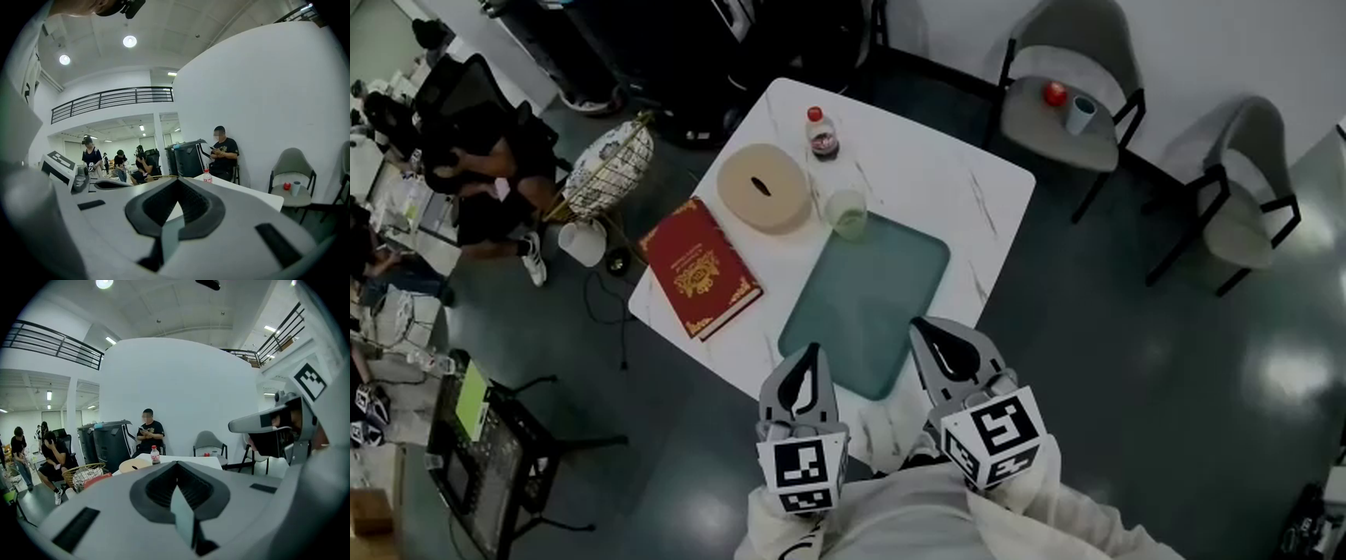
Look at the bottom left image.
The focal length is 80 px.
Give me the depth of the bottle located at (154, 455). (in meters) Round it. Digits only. 0.52
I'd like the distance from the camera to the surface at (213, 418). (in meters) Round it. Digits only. 1.34
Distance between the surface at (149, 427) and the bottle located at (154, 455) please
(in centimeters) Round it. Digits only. 95
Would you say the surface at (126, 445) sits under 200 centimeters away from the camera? yes
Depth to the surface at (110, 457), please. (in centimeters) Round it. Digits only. 101
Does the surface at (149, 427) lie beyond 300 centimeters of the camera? no
